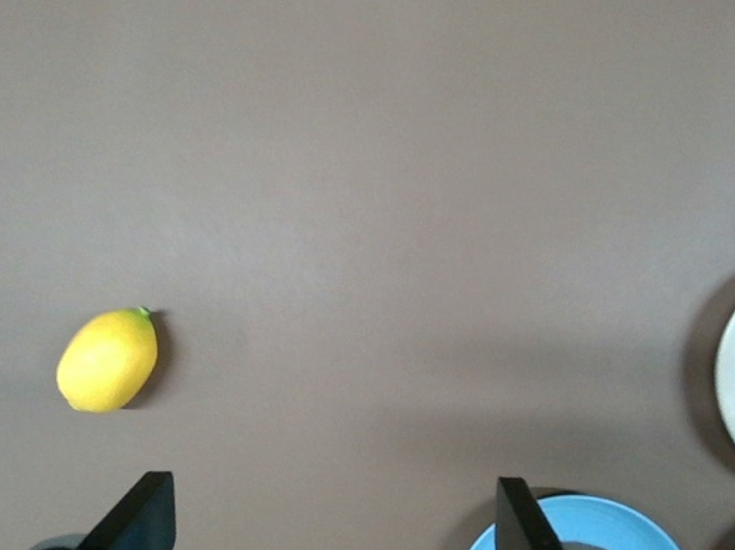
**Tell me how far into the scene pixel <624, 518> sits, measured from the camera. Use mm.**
About 421 millimeters.

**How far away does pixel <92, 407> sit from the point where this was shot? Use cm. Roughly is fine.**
About 42 centimeters.

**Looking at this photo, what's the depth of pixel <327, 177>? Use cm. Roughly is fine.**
About 46 centimeters.

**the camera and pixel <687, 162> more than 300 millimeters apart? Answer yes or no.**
Yes.

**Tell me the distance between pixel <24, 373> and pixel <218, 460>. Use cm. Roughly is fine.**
About 18 centimeters.

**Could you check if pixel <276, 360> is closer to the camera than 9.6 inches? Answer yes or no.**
No.

